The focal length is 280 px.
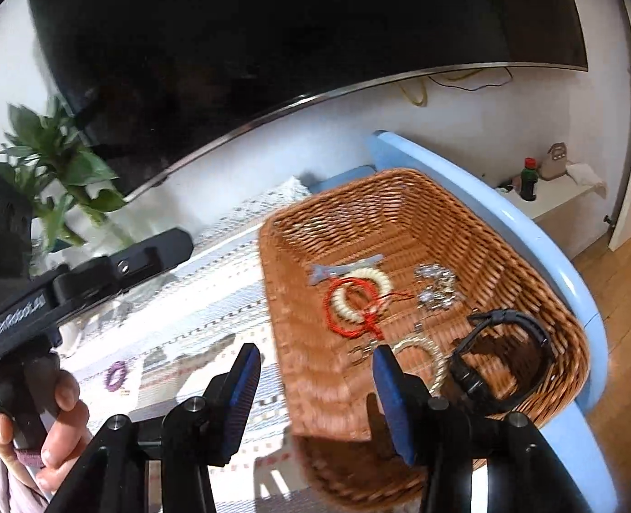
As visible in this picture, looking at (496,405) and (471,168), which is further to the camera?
(471,168)

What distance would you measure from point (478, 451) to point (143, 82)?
40.8cm

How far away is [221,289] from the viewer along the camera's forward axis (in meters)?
0.365

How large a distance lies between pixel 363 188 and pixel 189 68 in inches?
10.00

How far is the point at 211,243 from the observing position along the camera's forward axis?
468 mm

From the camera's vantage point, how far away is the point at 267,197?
471 millimetres

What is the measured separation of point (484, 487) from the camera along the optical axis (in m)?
0.115

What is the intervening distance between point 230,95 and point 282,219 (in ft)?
0.541

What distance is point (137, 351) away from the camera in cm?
34.0

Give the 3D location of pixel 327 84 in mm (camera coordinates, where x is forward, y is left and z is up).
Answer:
(297, -14, 211)

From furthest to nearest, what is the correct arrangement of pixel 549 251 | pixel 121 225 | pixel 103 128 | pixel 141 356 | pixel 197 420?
pixel 121 225
pixel 141 356
pixel 103 128
pixel 549 251
pixel 197 420

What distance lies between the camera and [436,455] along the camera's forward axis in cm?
5.3

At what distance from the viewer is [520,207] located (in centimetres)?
51.3

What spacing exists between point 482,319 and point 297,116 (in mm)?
392

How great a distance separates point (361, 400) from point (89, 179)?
1.197ft

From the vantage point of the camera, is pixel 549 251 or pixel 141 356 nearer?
pixel 549 251

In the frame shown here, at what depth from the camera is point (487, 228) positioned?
0.669ft

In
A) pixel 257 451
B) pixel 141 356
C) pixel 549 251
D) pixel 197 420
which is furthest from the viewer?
pixel 141 356

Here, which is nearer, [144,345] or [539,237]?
[539,237]

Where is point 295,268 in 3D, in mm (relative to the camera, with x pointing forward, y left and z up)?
(290, 21, -12)

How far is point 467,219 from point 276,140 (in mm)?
325

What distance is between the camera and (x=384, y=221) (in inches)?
12.99

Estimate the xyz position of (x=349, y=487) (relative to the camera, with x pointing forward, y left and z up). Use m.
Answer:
(0.104, -0.017, -0.115)
